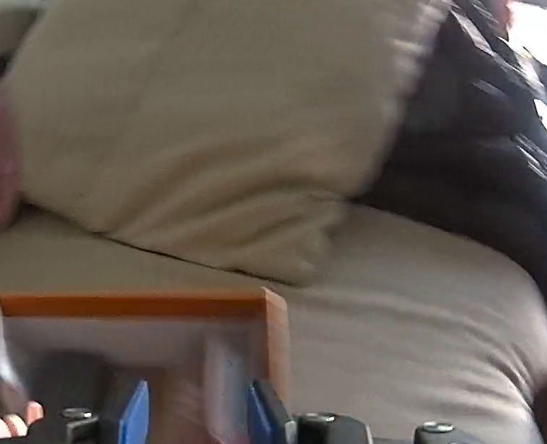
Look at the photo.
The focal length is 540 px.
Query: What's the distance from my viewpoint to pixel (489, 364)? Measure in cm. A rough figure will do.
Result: about 39 cm
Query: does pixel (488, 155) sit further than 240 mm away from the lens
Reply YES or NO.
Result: YES
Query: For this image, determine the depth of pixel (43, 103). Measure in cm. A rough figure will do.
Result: about 50 cm
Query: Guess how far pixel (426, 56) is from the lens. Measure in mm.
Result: about 553 mm
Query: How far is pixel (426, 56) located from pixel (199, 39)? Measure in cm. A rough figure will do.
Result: about 24 cm
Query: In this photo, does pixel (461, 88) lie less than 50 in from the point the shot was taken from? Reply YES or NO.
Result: YES
